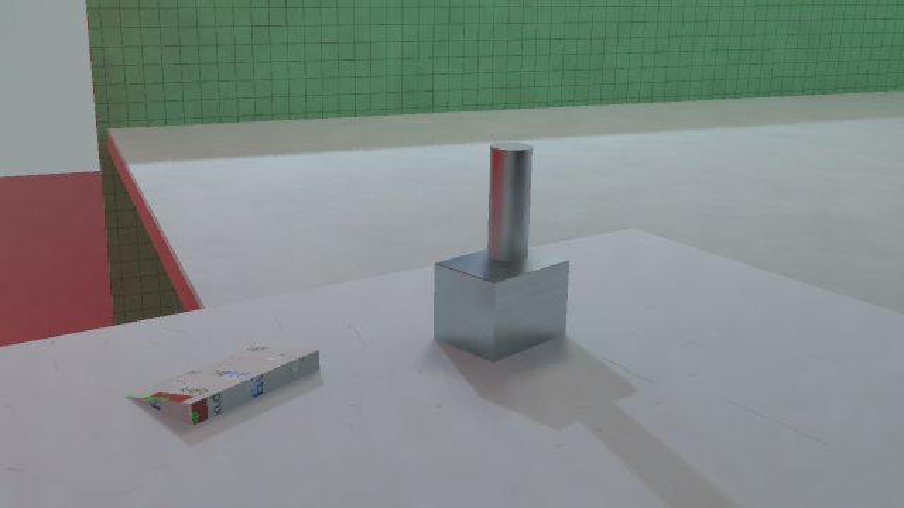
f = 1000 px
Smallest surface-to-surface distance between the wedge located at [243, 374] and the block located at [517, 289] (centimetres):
8
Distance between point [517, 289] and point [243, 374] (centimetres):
15
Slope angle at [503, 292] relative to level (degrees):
90
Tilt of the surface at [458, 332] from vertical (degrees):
0
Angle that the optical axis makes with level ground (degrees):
17
